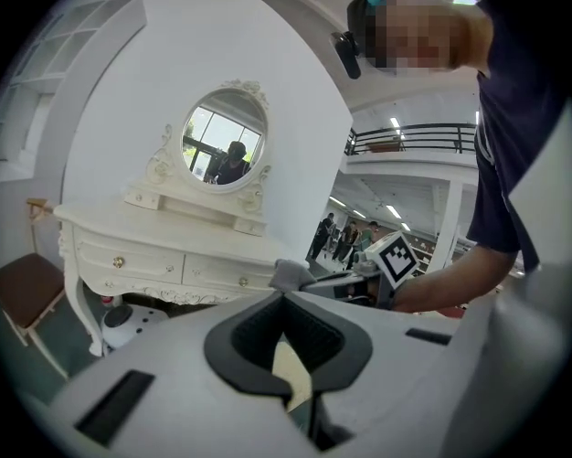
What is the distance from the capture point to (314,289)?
21.6 cm

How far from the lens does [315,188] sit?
3.419 ft

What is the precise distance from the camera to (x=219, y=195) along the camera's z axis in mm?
689

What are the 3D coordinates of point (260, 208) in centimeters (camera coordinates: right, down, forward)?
(-15.5, -12.4, 83.6)

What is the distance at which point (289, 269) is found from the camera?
0.225 m

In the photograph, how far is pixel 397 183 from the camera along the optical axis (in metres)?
2.684

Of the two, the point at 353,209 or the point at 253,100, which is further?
the point at 353,209

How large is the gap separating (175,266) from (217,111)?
78.4 centimetres

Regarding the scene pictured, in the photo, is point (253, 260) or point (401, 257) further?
point (253, 260)

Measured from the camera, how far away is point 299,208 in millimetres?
1010

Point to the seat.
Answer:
(291, 364)

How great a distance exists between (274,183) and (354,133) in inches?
154.61

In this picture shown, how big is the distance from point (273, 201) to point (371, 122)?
18.705 feet

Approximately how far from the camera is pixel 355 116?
3874 mm

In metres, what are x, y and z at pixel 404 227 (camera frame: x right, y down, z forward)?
(5.166, -0.052, 4.981)

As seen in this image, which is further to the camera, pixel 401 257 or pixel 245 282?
pixel 245 282

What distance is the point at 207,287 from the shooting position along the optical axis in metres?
0.418

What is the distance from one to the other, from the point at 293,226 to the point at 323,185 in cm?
42.5
